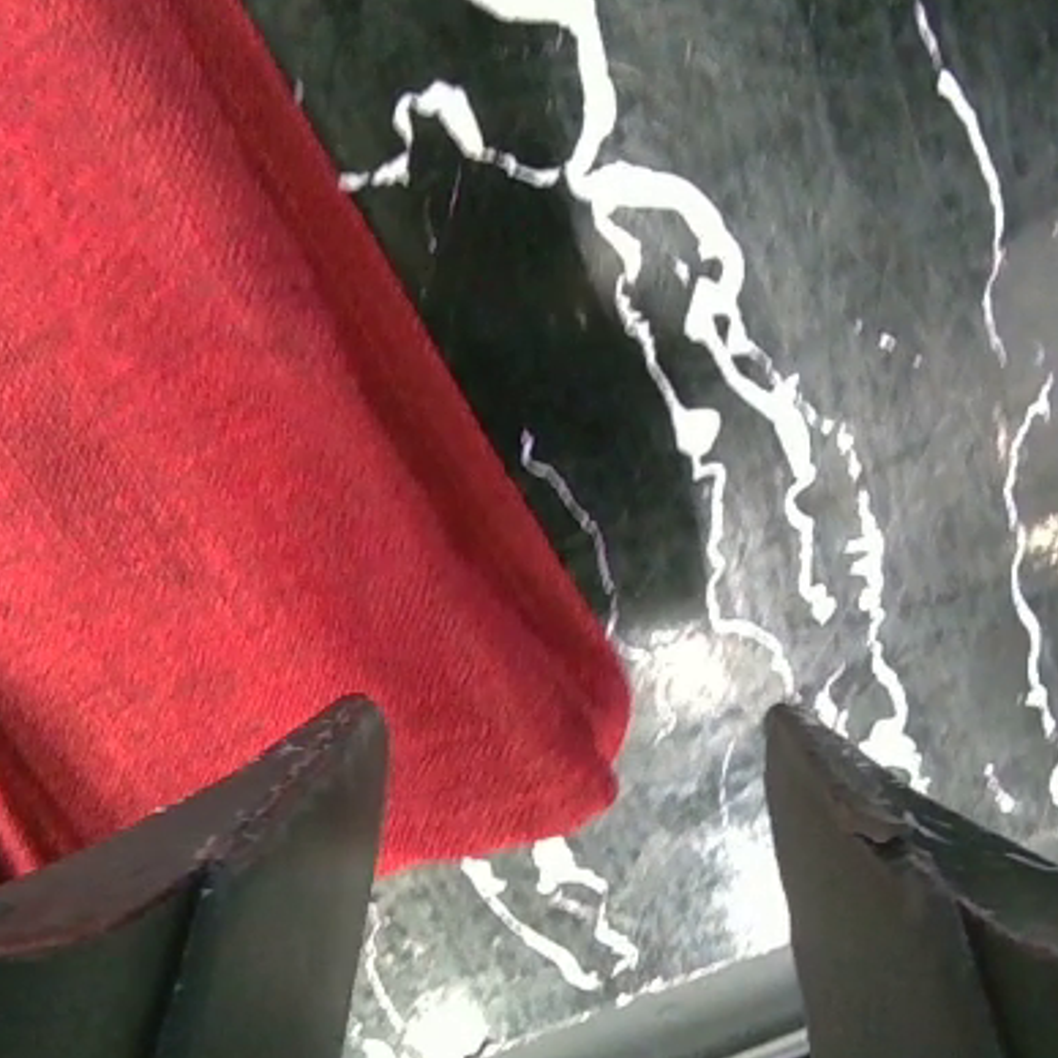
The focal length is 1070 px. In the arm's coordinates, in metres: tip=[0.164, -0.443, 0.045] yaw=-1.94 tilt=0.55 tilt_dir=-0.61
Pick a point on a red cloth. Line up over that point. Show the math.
Red cloth: at (110, 475)
Where the gripper would land: (573, 705)
Offset right in the picture ≈ -0.065 m
Offset up in the picture ≈ 0.033 m
Picture right, in the arm's axes = (cos(yaw), sin(yaw)) = (cos(-1.94), sin(-1.94)) = (-0.361, -0.933)
Picture up, in the arm's axes = (-sin(yaw), cos(yaw)) = (0.933, -0.361)
Move = offset right × picture right + offset up × picture up = -0.065 × (-0.361, -0.933) + 0.033 × (0.933, -0.361) = (0.054, 0.049) m
Goal = tip + move = (0.164, -0.443) + (0.054, 0.049) = (0.218, -0.394) m
Distance to move = √(0.054² + 0.049²) = 0.073 m
Lined up before the move (within 0.02 m)? 0.073 ≥ 0.02, so no
